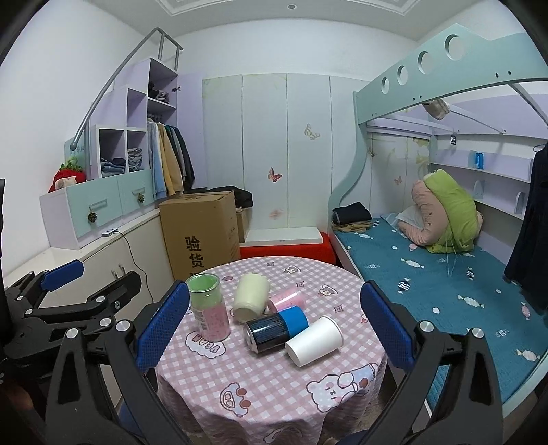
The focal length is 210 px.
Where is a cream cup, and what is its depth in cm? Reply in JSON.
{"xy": [250, 297], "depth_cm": 42.2}
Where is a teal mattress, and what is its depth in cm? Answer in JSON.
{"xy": [427, 274], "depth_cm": 96.2}
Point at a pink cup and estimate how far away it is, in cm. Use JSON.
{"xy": [287, 299], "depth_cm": 42.9}
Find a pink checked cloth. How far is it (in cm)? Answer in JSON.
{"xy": [260, 376], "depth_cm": 29.2}
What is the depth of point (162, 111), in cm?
152.6
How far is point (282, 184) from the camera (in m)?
1.868
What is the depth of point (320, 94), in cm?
161.2
